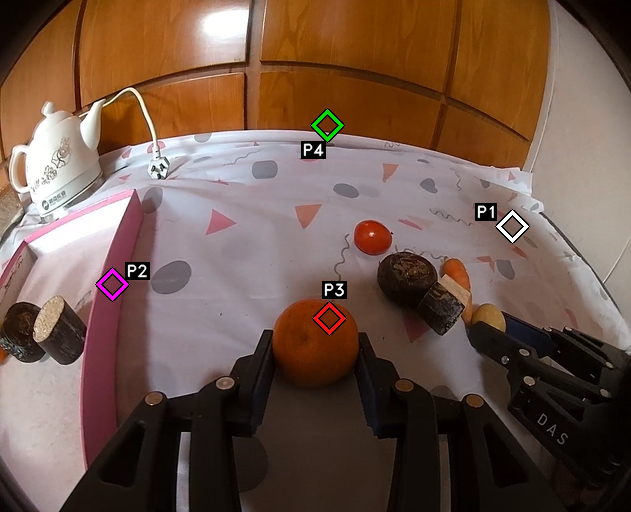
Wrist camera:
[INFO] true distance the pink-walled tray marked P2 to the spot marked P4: 16.6 inches.
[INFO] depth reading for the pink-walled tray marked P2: 4.2 inches.
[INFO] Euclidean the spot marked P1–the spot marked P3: 15.1 inches.
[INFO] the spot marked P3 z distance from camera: 4.0 inches.
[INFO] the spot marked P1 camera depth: 11.5 inches.
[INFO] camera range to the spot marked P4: 15.3 inches.
